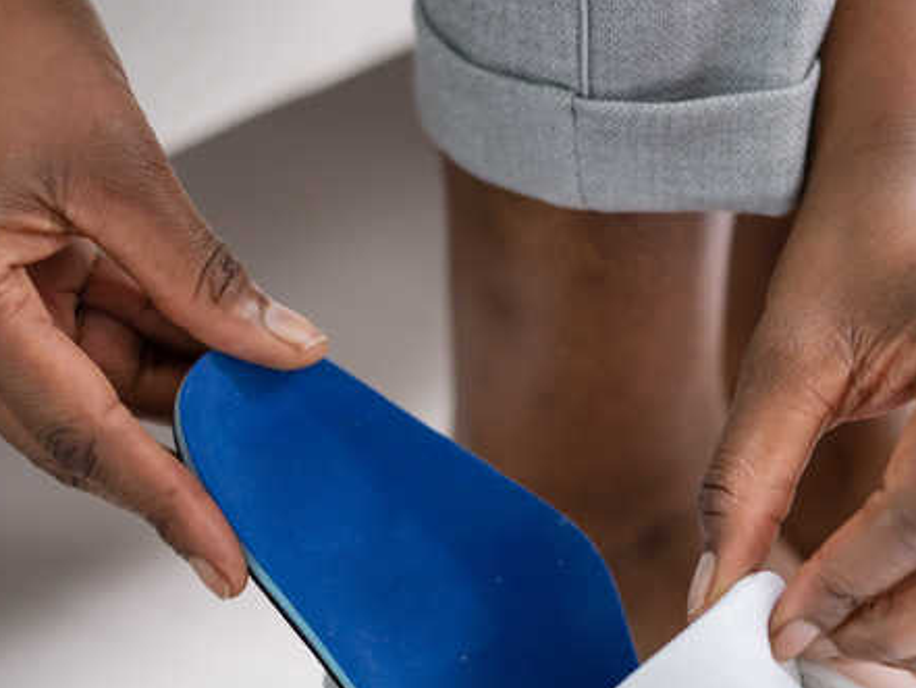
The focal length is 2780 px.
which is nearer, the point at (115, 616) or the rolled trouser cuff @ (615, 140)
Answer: the rolled trouser cuff @ (615, 140)
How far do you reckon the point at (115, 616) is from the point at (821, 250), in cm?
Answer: 37.0 cm
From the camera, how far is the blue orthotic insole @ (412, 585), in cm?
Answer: 73.1 cm
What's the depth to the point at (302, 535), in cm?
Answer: 71.5 cm
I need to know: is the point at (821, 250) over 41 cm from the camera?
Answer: yes
